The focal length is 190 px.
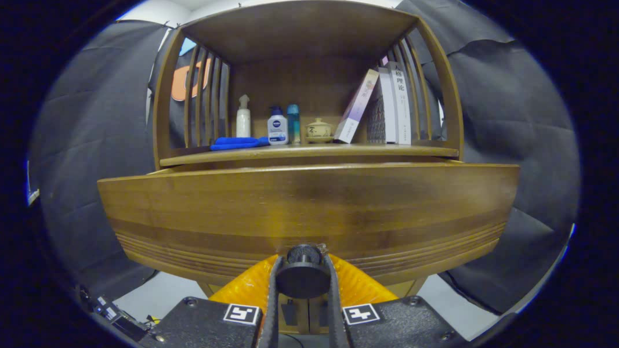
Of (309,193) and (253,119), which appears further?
(253,119)

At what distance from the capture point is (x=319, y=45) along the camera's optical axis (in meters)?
0.433

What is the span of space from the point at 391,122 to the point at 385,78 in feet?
0.447

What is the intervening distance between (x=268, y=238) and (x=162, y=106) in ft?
1.099

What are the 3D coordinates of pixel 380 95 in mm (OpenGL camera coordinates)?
(179, 229, -411)

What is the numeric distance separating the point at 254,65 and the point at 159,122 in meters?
0.440

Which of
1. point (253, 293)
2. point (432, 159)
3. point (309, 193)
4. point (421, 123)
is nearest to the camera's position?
point (253, 293)

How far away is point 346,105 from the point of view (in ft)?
1.845

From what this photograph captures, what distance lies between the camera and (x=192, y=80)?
313 millimetres

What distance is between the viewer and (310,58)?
0.521 m

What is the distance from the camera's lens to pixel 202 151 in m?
0.398

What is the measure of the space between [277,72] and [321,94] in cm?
17.8

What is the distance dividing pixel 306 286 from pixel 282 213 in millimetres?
64

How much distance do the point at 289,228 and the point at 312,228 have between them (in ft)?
0.057

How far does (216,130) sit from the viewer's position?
471 mm

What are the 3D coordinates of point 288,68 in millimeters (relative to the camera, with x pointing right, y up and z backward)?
(-68, 414, -532)

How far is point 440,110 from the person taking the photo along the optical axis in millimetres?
799

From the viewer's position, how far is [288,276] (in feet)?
0.315

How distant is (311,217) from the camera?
0.136 meters

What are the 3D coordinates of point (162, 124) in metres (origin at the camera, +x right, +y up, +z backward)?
(-0.271, 0.110, -0.253)

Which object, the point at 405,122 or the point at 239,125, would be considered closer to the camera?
the point at 405,122

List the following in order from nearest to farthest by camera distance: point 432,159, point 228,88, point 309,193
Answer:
point 309,193, point 432,159, point 228,88
